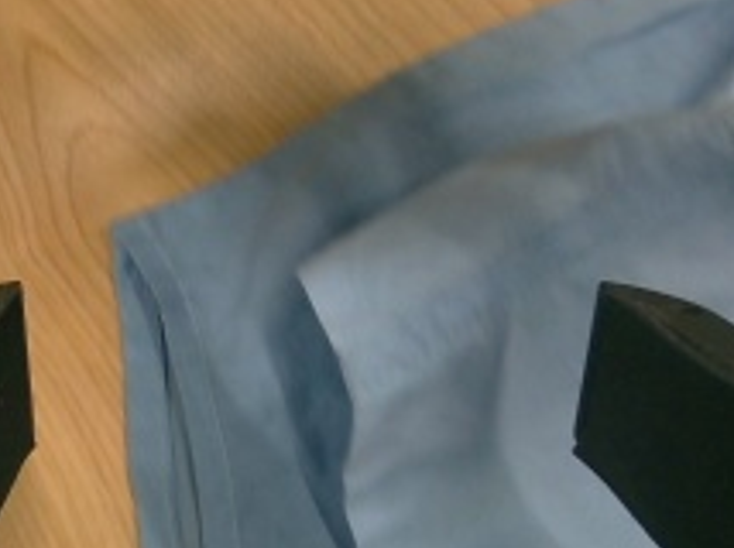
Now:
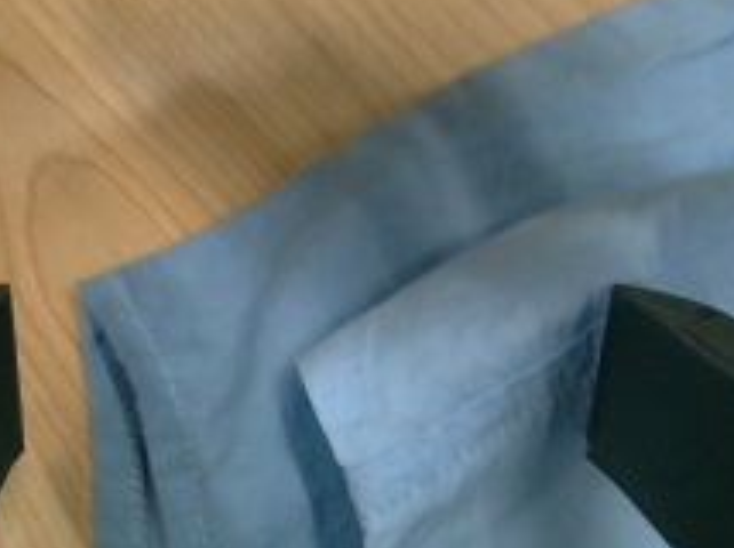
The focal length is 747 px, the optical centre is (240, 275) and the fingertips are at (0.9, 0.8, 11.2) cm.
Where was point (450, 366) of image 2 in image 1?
[430, 269]
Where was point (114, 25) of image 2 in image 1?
[135, 19]
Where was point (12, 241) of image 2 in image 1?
[55, 195]
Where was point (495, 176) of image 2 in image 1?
[450, 135]
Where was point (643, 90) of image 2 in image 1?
[578, 68]
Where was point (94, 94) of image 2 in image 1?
[120, 75]
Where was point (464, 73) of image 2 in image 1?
[429, 55]
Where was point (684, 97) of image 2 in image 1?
[612, 74]
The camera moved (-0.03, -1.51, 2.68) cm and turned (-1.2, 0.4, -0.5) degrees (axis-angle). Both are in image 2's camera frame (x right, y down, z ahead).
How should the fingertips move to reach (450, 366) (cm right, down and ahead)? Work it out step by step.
Match in image 1: (430, 269)
Lens distortion: small
With the camera's turn undone = (430, 269) rotated by (1.2, -0.4, 0.5) degrees = (425, 255)
Parallax in y = 255 − 366 = -111 px
Pixels from centre = 255 − 275 = -20 px
Depth = (focal length × move down − pixels from centre × move ahead) ÷ parallax = (747 × (-1.51) − (-20) × 2.68) ÷ (-111) = (-1127.97 − (-53.6)) ÷ (-111) = -1074.37 ÷ (-111) = 9.7 cm
Right of the camera = (x − centre x) × depth ÷ focal length = (450 − 240) × 9.7 ÷ 747 = 2.7 cm
Down from the camera = (y − centre y) × depth ÷ focal length = (366 − 275) × 9.7 ÷ 747 = 1.2 cm
Offset = (right, down, depth) − fingertips = (2.7, 1.2, 9.7) − (0.9, 0.8, 11.2) = (1.8, 0.4, -1.5) cm
Would closing now pinch that exact spot? yes
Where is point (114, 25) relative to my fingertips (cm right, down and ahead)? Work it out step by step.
Match in image 1: (135, 19)
Lens distortion: small
With the camera's turn undone = (135, 19) rotated by (1.2, -0.4, 0.5) degrees = (131, 0)
Parallax in y = 0 − 25 = -25 px
Pixels from centre = 0 − 275 = -275 px
Depth = (focal length × move down − pixels from centre × move ahead) ÷ parallax = (747 × (-1.51) − (-275) × 2.68) ÷ (-25) = (-1127.97 − (-737)) ÷ (-25) = -390.97 ÷ (-25) = 15.6 cm
Right of the camera = (x − centre x) × depth ÷ focal length = (114 − 240) × 15.6 ÷ 747 = -2.6 cm
Down from the camera = (y − centre y) × depth ÷ focal length = (25 − 275) × 15.6 ÷ 747 = -5.2 cm
Offset = (right, down, depth) − fingertips = (-2.6, -5.2, 15.6) − (0.9, 0.8, 11.2) = (-3.5, -6.0, 4.4) cm
Would closing now pinch that exact spot? no
